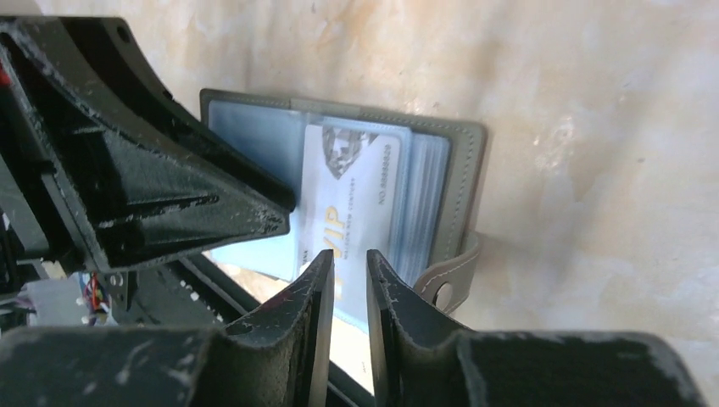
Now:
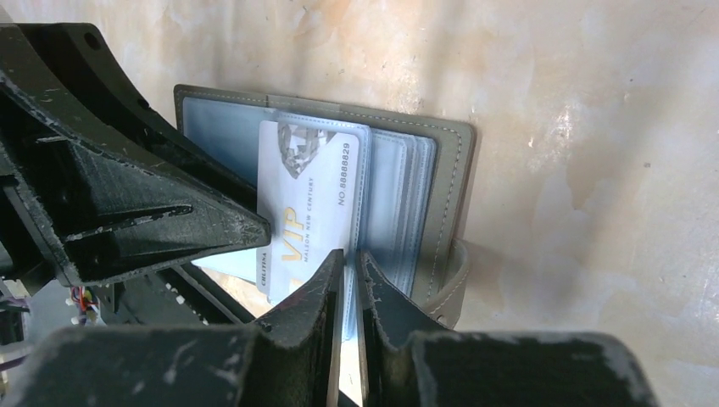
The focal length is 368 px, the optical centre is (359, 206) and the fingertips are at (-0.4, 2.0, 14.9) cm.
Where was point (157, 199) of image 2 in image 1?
[185, 189]
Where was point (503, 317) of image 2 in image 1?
[510, 302]
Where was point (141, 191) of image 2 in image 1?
[170, 181]
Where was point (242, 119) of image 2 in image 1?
[268, 122]
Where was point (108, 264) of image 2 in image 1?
[134, 251]
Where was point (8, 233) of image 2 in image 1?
[45, 219]
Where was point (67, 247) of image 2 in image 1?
[98, 234]
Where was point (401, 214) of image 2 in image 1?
[417, 207]
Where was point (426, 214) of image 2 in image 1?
[439, 208]
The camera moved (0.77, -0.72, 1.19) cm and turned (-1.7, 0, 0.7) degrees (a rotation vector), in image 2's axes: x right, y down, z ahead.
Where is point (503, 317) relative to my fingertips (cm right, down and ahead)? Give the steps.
In image 1: (510, 302)
Lens distortion: small
With the camera's turn undone = (510, 302) rotated by (1.7, 0, -0.7) degrees = (510, 289)
Parallax in y = 289 - 317 = -28 px
Pixels from centre = 289 - 206 = 83 px
Depth = (focal length * move down - pixels from centre * move ahead) / parallax = (368 * (-0.72) - 83 * 1.19) / (-28) = (-264.96 - 98.77) / (-28) = -363.73 / (-28) = 13.0 cm
Right of the camera = (x - centre x) * depth / focal length = (503 - 359) * 13.0 / 368 = 5.1 cm
Down from the camera = (y - centre y) * depth / focal length = (317 - 206) * 13.0 / 368 = 3.9 cm
From the fingertips = (right, down, depth) - fingertips = (5.1, 3.9, 13.0) - (-0.4, 2.0, 14.9) = (5.5, 1.9, -1.9) cm
Between the fingers? no
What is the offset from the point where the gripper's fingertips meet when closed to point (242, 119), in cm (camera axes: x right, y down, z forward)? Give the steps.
In image 1: (268, 122)
Lens distortion: small
With the camera's turn undone = (268, 122) rotated by (1.7, 0, -0.7) degrees = (266, 112)
Parallax in x = 266 - 242 = 24 px
Pixels from centre = 266 - 359 = -93 px
Depth = (focal length * move right - pixels from centre * move ahead) / parallax = (368 * 0.77 - (-93) * 1.19) / 24 = (283.36 - (-110.67)) / 24 = 394.03 / 24 = 16.4 cm
Right of the camera = (x - centre x) * depth / focal length = (242 - 359) * 16.4 / 368 = -5.2 cm
Down from the camera = (y - centre y) * depth / focal length = (119 - 206) * 16.4 / 368 = -3.9 cm
From the fingertips = (right, down, depth) - fingertips = (-5.2, -3.9, 16.4) - (-0.4, 2.0, 14.9) = (-4.8, -5.9, 1.5) cm
Between the fingers? no
